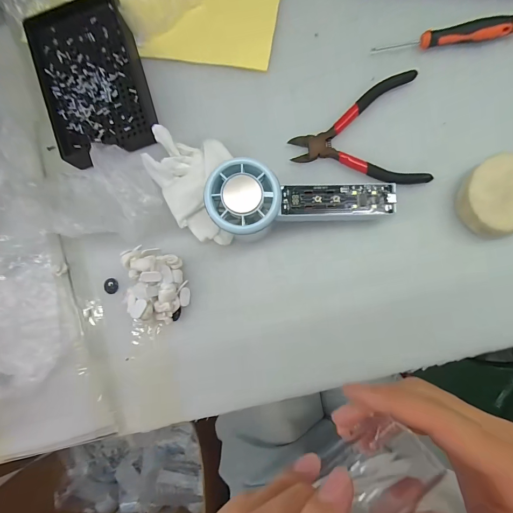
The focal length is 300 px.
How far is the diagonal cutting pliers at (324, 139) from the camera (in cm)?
27.5
